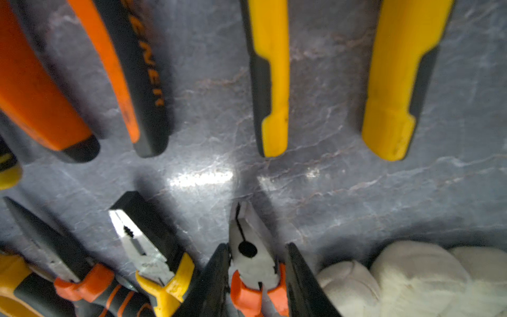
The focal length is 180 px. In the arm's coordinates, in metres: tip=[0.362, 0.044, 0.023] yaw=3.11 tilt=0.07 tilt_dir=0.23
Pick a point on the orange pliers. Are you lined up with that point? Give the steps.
Orange pliers: pixel (253, 263)
Going straight down, the gripper lands at: (255, 255)
Error right in the image ≈ -0.001 m
Error up in the image ≈ -0.002 m
Image right, in the arm's axes = (cos(yaw), sin(yaw)) = (cos(3.11), sin(3.11)) = (-1.000, 0.032)
Image up, in the arm's axes = (-sin(yaw), cos(yaw)) = (-0.032, -1.000)
Move = error right · image right + error up · image up = -0.001 · (-1.000, 0.032) + (-0.002) · (-0.032, -1.000) = (0.001, 0.002) m
Target = tip + move = (0.362, 0.044) + (0.001, 0.002) = (0.363, 0.046) m
Length of the move = √(0.001² + 0.002²) = 0.002 m
Lined up (within 0.02 m)? 0.002 < 0.02, so yes
